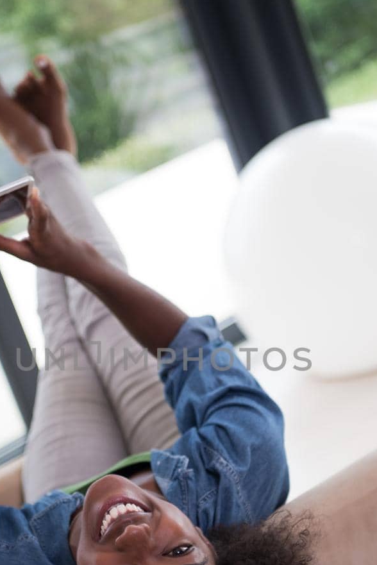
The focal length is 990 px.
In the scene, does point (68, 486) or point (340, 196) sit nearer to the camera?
point (68, 486)

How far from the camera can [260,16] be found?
3.96 metres

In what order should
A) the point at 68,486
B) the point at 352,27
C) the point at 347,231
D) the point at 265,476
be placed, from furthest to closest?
the point at 352,27, the point at 347,231, the point at 68,486, the point at 265,476

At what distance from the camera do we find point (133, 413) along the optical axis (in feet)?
7.04

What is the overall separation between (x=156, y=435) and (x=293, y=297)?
979mm

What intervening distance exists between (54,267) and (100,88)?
82.9 inches

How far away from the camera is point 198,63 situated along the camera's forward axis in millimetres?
4037

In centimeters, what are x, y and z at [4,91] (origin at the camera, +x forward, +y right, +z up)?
(273, -50, 52)

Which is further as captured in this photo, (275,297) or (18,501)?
(275,297)

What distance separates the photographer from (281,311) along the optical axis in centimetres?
298

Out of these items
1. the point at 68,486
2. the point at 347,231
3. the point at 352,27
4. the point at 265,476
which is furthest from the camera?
the point at 352,27

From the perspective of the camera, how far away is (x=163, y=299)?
6.06 ft

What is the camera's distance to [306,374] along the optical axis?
3346 mm

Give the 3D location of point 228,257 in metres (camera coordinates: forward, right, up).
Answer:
(3.13, 0.12, 0.08)

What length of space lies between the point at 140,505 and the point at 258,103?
287 centimetres

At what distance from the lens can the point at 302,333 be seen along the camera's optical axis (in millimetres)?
2999

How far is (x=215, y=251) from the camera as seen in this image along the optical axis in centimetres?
406

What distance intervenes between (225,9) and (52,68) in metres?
1.43

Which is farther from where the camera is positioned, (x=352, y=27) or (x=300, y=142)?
(x=352, y=27)

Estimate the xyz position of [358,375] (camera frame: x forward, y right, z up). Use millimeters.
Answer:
(3182, 542, -298)

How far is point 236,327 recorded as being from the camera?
3983mm

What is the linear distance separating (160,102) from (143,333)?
2243 mm

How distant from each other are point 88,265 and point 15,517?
1.60 ft
